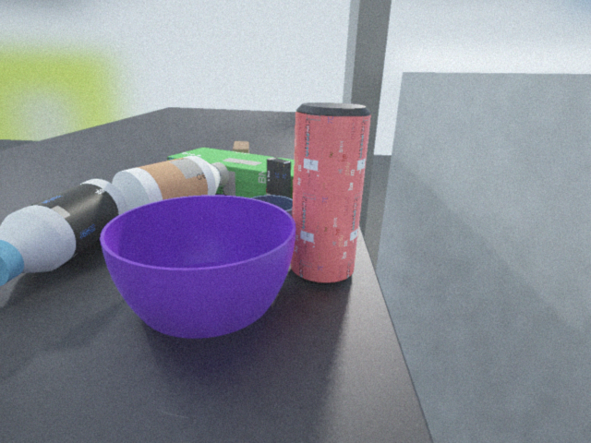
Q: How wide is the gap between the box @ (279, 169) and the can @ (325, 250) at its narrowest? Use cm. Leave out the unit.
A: 11.3
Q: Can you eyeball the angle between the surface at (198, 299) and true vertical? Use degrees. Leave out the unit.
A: 10
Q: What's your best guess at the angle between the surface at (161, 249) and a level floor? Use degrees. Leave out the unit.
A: 71
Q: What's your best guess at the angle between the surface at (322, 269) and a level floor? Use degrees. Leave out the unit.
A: 90
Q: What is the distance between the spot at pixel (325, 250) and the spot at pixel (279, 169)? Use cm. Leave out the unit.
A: 17.1
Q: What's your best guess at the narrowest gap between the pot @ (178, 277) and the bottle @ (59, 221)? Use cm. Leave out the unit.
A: 5.5
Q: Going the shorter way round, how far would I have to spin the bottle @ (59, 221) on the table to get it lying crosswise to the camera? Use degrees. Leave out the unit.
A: 83
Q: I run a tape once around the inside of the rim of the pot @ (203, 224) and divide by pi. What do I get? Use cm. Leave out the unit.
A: 12.1
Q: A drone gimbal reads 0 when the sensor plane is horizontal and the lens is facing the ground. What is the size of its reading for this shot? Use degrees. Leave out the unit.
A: 68
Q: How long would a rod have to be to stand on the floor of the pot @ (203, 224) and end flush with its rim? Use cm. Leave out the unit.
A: 5.5
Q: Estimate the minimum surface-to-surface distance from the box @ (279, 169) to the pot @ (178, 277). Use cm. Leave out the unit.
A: 11.9
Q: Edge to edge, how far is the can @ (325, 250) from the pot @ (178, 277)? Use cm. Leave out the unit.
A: 0.7
